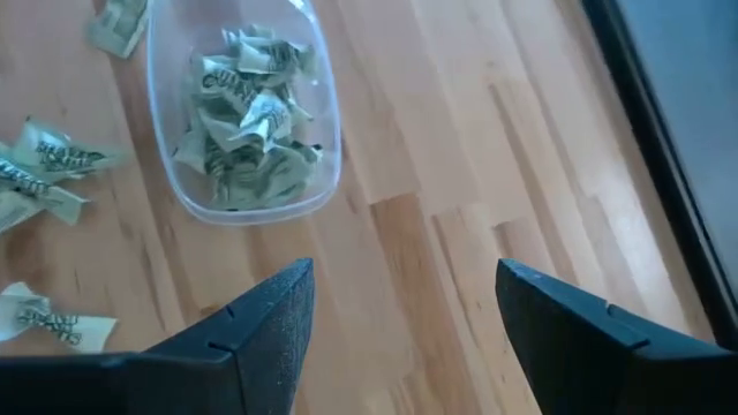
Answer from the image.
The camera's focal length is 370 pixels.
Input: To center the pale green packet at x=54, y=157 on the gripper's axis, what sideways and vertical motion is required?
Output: Left by 7.3 inches and up by 0.4 inches.
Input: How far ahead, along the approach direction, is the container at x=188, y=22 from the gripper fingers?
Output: About 7.1 inches.
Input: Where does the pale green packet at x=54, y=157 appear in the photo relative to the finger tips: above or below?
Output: Above.
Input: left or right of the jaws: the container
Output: Left.
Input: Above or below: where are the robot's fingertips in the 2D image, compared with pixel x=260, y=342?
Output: Above.
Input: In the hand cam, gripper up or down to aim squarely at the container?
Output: Up.
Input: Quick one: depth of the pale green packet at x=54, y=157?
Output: About 8.0 inches.
